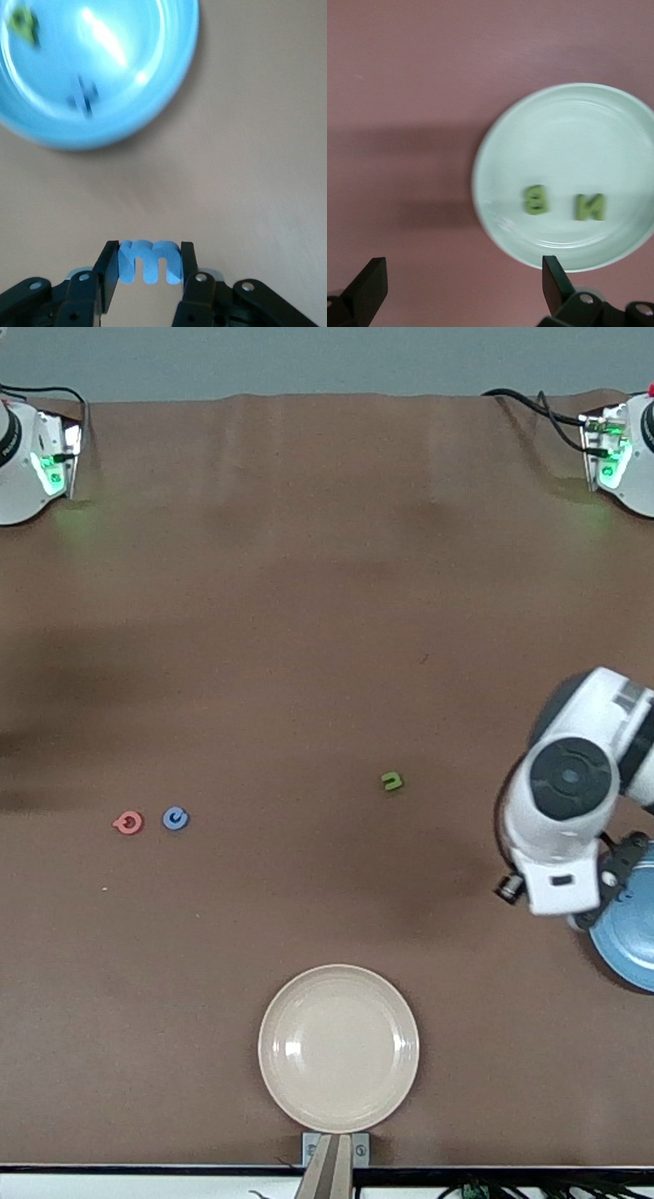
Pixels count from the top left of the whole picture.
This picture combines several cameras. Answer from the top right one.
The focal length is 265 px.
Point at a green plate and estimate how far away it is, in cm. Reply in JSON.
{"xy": [569, 135], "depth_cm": 26.9}
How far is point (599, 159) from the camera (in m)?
0.274
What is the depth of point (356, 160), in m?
0.285
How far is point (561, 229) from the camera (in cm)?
29.3
